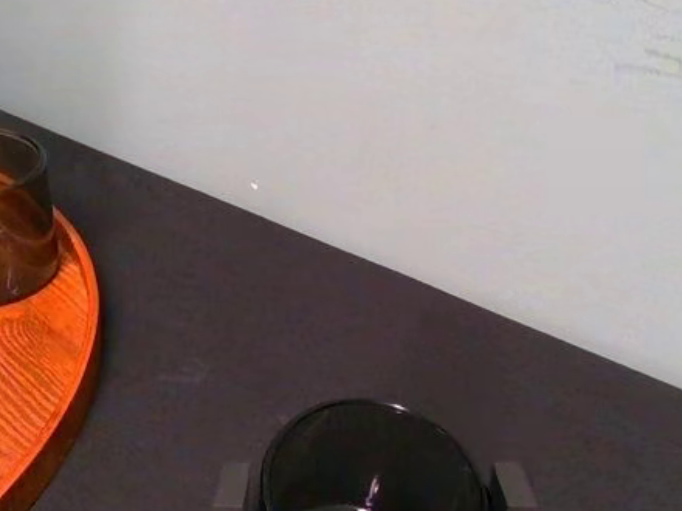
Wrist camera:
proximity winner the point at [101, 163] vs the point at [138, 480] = point at [138, 480]
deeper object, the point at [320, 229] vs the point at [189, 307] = point at [320, 229]
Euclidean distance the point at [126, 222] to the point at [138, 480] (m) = 0.186
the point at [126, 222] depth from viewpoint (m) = 0.368
